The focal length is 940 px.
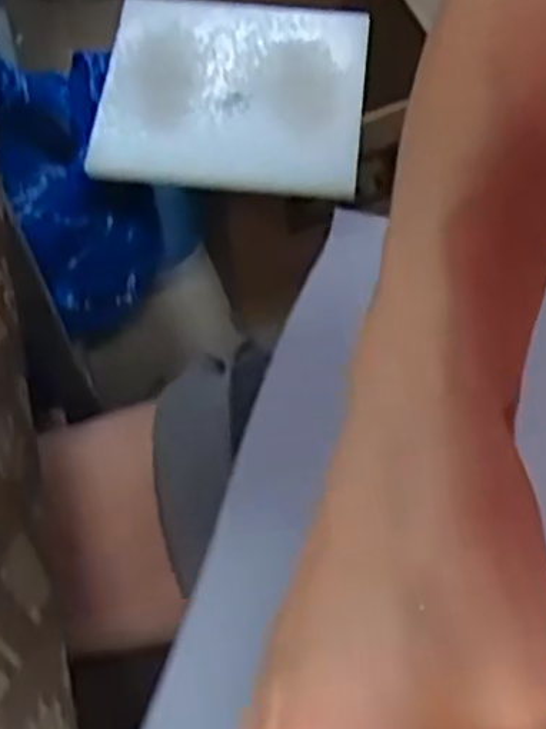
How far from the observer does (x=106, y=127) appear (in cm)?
80.7

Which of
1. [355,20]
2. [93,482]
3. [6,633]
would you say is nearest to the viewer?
[6,633]

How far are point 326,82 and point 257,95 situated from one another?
0.067 metres

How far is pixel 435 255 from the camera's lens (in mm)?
257

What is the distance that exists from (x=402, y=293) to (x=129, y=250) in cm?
74.3

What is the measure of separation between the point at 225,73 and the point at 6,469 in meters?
0.584

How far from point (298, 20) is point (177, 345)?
1.402 feet

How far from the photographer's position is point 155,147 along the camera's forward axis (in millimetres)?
797

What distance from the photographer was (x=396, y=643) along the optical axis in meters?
0.209

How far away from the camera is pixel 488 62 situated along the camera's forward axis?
303mm

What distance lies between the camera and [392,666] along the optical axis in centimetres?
20.8

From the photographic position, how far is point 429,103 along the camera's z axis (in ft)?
0.990

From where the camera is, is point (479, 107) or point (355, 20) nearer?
point (479, 107)

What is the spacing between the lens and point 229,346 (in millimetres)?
1158

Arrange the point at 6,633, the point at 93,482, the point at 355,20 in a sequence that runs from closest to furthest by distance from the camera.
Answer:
the point at 6,633 < the point at 93,482 < the point at 355,20

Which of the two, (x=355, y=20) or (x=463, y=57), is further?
(x=355, y=20)

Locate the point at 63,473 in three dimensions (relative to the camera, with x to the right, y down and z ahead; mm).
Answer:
(-95, 48, 438)

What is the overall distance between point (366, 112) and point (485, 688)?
701mm

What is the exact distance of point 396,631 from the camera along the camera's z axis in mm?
210

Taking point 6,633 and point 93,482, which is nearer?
point 6,633

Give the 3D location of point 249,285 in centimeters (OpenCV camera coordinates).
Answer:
(-2.8, -9.7, 111.8)

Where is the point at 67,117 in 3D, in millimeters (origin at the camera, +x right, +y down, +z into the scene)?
(-215, -259, 963)
